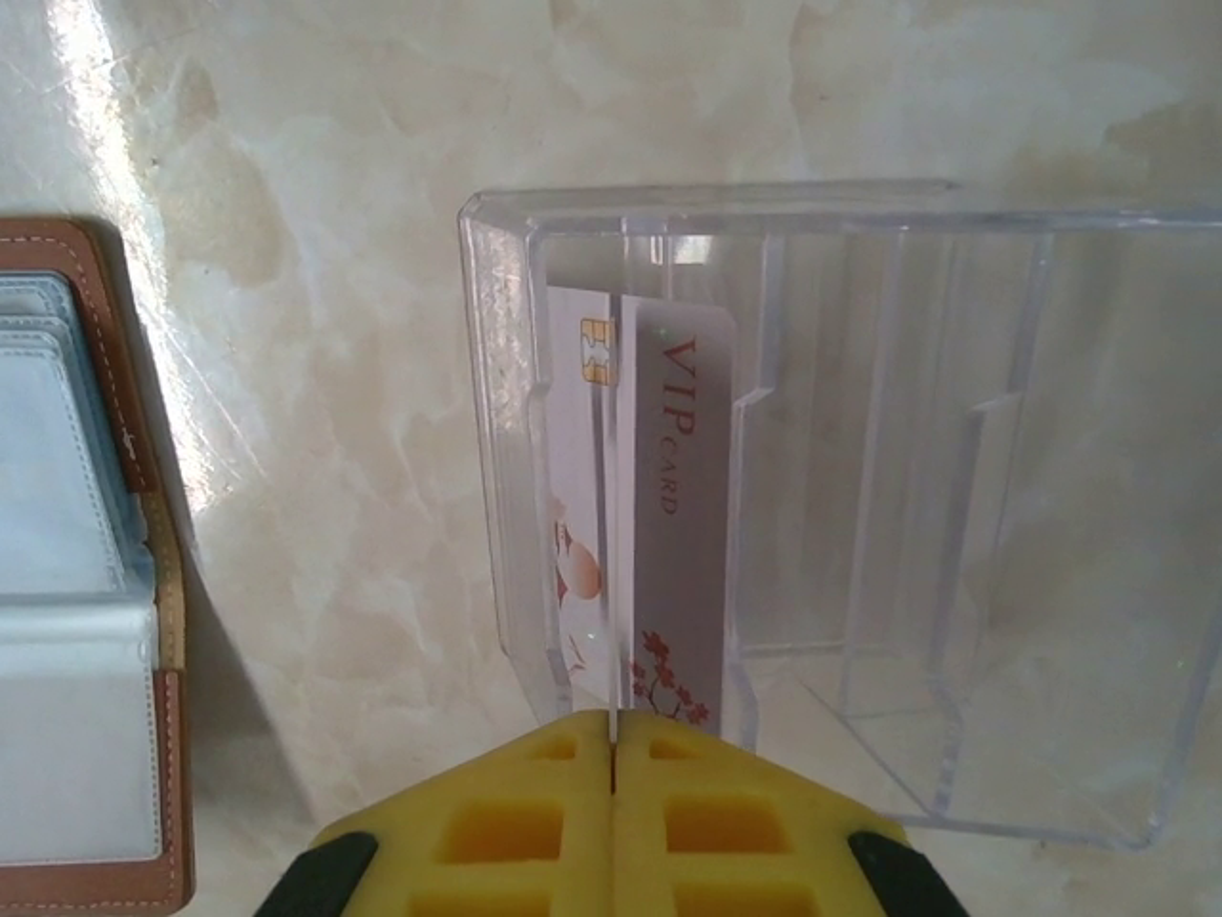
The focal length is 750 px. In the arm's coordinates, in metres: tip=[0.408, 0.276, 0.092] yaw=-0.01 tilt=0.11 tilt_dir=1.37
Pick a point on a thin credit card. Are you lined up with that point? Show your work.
Thin credit card: pixel (613, 497)
Spot straight below the gripper: (608, 570)
Offset right in the picture ≈ 0.001 m
Offset up in the picture ≈ 0.014 m
Picture right, in the arm's axes = (cos(yaw), sin(yaw)) = (cos(-0.01), sin(-0.01)) = (1.000, -0.010)
Picture up, in the arm's axes = (-sin(yaw), cos(yaw)) = (0.010, 1.000)
Move = offset right · picture right + offset up · picture up = 0.001 · (1.000, -0.010) + 0.014 · (0.010, 1.000) = (0.001, 0.014) m
Goal = tip + move = (0.408, 0.276) + (0.001, 0.014) = (0.409, 0.290) m
Distance to move = √(0.001² + 0.014²) = 0.014 m
Lined up (within 0.02 m)? 0.014 < 0.02, so yes
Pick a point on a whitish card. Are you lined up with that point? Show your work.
Whitish card: pixel (577, 478)
Spot straight below the gripper: (608, 570)
Offset right in the picture ≈ -0.006 m
Offset up in the picture ≈ 0.015 m
Picture right, in the arm's axes = (cos(yaw), sin(yaw)) = (cos(-0.01), sin(-0.01)) = (1.000, -0.010)
Picture up, in the arm's axes = (-sin(yaw), cos(yaw)) = (0.010, 1.000)
Move = offset right · picture right + offset up · picture up = -0.006 · (1.000, -0.010) + 0.015 · (0.010, 1.000) = (-0.006, 0.015) m
Goal = tip + move = (0.408, 0.276) + (-0.006, 0.015) = (0.402, 0.291) m
Distance to move = √((-0.006)² + 0.015²) = 0.016 m
Lined up (within 0.02 m)? 0.016 < 0.02, so yes
